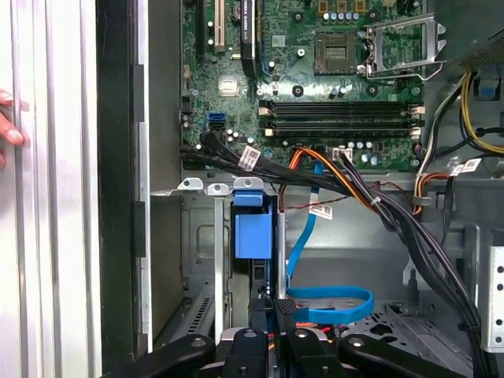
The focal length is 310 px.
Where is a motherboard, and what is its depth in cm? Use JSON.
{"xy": [277, 78], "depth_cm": 32.1}
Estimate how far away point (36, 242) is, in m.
0.36
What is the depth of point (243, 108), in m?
0.32
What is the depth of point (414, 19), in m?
0.30
